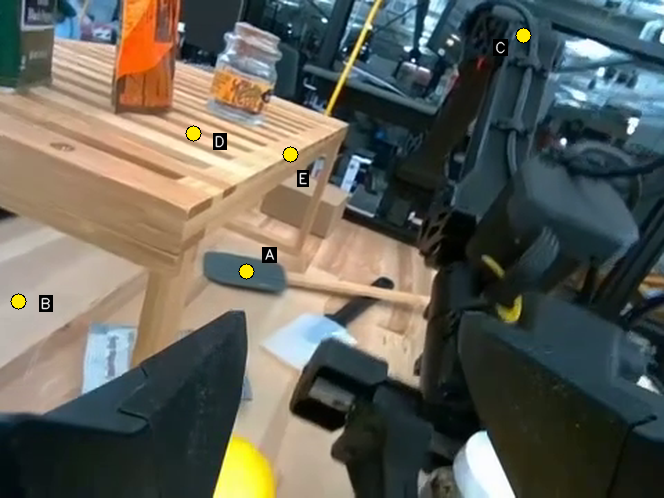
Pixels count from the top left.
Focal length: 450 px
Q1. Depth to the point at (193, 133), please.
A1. about 231 mm

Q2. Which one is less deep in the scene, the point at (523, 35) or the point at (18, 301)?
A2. the point at (18, 301)

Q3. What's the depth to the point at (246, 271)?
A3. about 457 mm

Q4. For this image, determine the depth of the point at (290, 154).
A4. about 268 mm

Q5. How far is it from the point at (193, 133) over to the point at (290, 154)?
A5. about 61 mm

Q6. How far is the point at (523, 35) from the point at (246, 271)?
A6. about 334 mm

